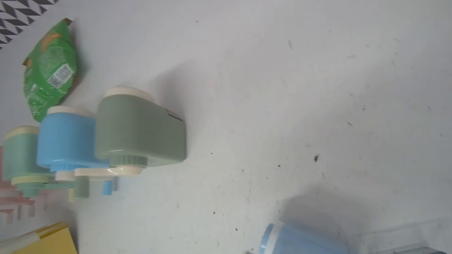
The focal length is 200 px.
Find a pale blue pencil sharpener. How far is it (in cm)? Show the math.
Location: (65, 151)
Opposite edges: (57, 106), (74, 170)
Size in the image = sqrt((74 - 57)**2 + (170 - 106)**2) = 66 px
True size ~ 7.3 cm
Distance = focal length * true size / size in the image = 200 * 7.3 / 66 = 22.1 cm
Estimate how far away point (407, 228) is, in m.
0.17
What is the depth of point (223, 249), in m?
0.22
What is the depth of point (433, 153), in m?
0.17
